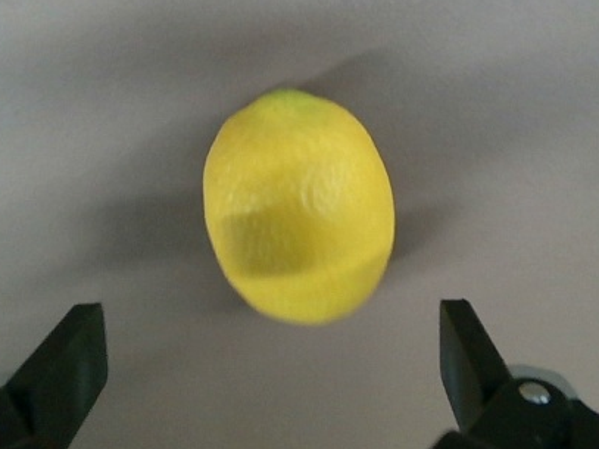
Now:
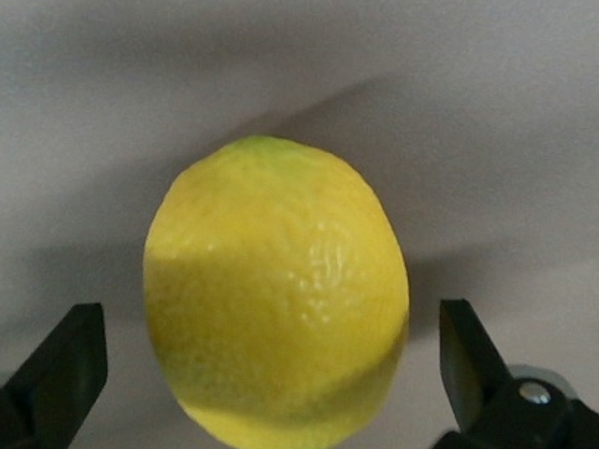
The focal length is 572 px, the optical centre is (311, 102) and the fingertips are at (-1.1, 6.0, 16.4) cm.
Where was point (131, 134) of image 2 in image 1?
[180, 101]
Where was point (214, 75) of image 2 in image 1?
[244, 55]
